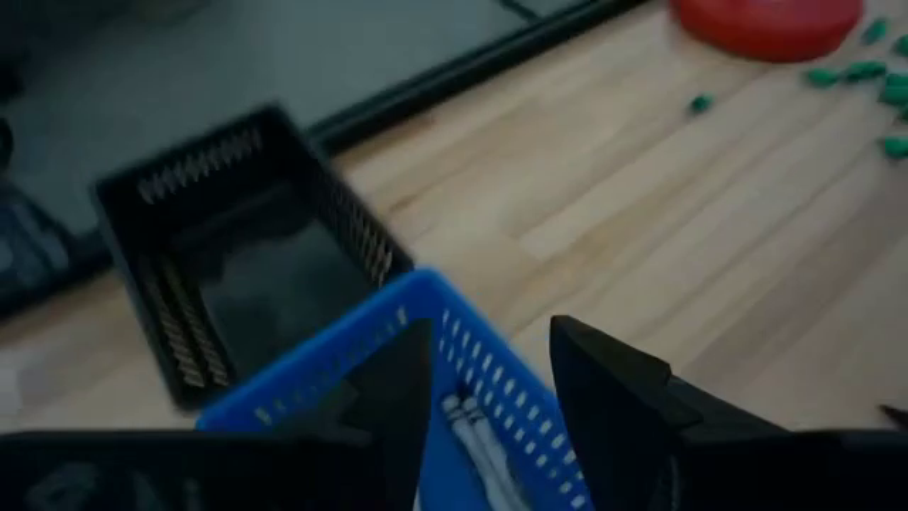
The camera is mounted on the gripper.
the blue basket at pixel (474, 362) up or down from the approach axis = down
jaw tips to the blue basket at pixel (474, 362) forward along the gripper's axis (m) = 0.08
